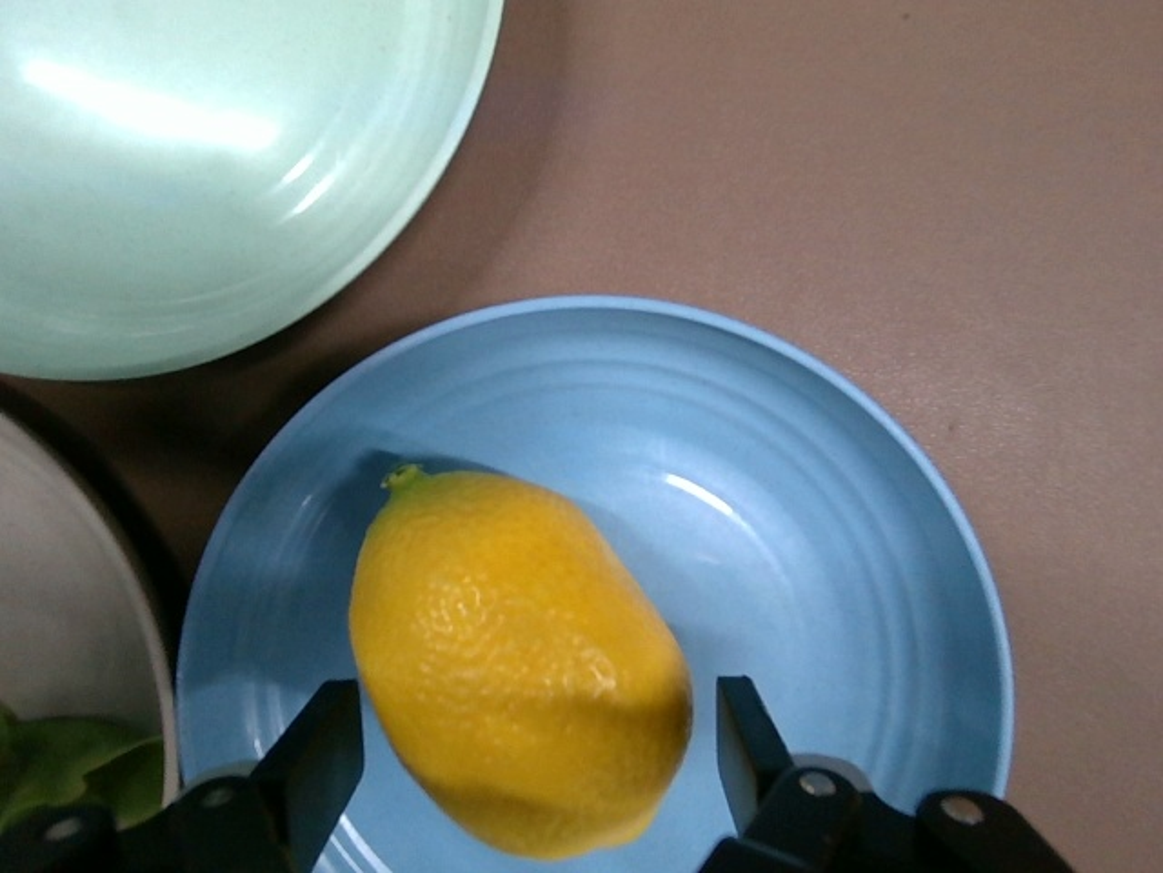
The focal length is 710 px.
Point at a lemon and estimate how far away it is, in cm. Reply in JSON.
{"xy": [520, 653], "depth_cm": 12.4}
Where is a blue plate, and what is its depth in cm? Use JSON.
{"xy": [818, 508], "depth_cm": 16.8}
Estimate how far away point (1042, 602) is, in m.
0.184
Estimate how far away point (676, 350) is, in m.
0.161
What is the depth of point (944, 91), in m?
0.176
